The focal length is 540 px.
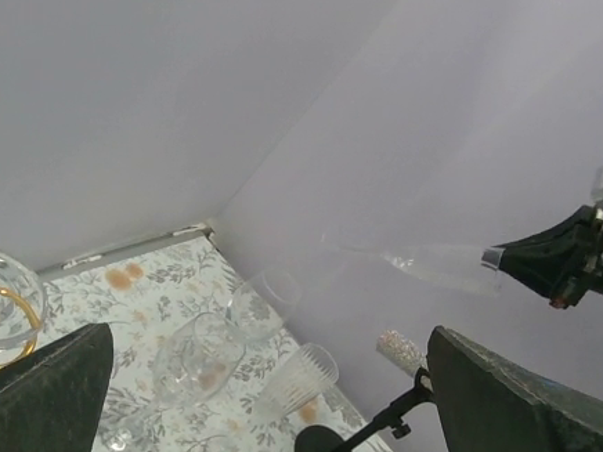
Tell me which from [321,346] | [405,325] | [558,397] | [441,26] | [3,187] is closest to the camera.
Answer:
[558,397]

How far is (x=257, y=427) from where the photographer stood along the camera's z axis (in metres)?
0.749

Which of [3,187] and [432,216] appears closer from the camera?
[3,187]

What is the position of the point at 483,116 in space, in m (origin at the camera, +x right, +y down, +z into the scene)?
(0.267, -0.159, 0.824)

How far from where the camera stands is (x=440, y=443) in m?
0.933

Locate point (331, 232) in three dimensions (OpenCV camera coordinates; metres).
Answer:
(0.052, 0.014, 0.970)

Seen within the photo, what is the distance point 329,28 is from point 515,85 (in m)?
0.275

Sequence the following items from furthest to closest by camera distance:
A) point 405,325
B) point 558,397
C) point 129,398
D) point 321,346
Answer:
1. point 321,346
2. point 405,325
3. point 129,398
4. point 558,397

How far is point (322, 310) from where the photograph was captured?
0.994 m

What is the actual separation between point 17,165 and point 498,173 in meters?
0.643

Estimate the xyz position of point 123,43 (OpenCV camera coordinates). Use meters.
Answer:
(-0.166, -0.170, 0.514)

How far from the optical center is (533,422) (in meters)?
0.089

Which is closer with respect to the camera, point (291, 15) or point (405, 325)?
point (291, 15)

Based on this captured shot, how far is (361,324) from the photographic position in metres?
0.963

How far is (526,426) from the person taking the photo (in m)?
0.091

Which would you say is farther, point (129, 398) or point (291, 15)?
point (291, 15)

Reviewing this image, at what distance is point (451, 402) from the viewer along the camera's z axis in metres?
0.129

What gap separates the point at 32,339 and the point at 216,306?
60.4 cm

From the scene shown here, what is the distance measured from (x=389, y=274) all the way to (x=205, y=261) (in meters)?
0.321

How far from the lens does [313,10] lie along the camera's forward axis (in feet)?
2.398

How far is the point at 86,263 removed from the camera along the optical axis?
763 mm

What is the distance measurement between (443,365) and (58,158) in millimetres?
531

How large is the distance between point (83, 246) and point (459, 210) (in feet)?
1.857
